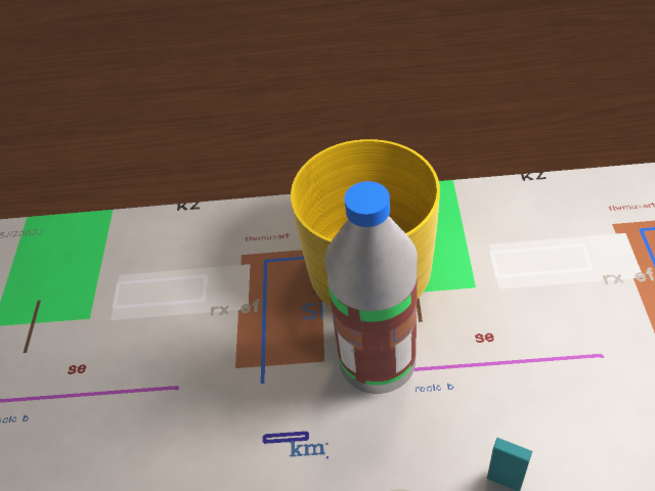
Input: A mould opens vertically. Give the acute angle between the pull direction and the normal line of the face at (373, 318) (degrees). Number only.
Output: 90
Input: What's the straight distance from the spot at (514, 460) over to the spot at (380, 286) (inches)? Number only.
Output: 6.3
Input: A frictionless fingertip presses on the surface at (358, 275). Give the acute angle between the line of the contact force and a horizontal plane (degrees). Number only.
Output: 27
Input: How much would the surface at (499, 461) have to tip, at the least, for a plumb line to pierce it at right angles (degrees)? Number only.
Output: 90
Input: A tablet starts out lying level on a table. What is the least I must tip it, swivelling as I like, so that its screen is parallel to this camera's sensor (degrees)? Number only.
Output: 40
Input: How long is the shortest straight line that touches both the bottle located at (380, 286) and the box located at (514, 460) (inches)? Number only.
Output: 3.9
